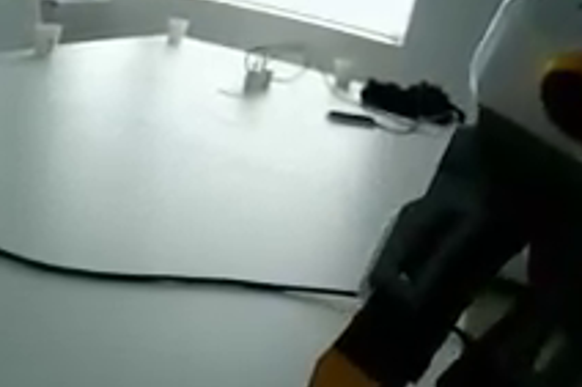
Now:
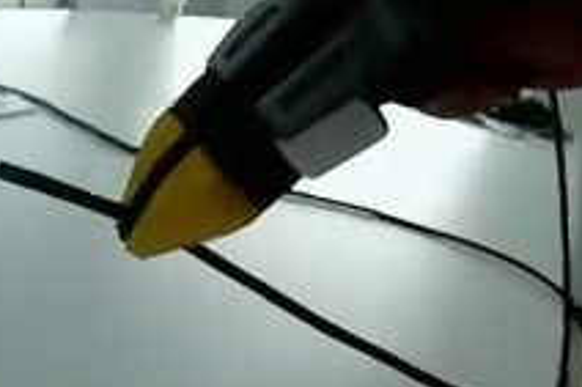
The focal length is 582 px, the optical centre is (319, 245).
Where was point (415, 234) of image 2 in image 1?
[300, 301]
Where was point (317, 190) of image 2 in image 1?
[194, 267]
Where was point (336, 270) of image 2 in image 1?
[219, 360]
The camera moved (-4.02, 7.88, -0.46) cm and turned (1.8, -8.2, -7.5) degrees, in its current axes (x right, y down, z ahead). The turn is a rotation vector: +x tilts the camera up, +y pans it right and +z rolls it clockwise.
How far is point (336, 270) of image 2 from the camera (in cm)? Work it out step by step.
In image 1: (219, 360)
Lens distortion: small
With the camera's turn undone = (219, 360) rotated by (-1.8, 8.2, 7.5) degrees = (288, 369)
Parallax in y = 369 - 270 = 99 px
Pixels from centre = 369 - 245 = 124 px
Depth = (focal length × move down - pixels from centre × move ahead) / parallax = (582 × 7.88 - 124 × (-0.46)) / 99 = (4586.16 - (-57.04)) / 99 = 4643.2 / 99 = 46.9 cm
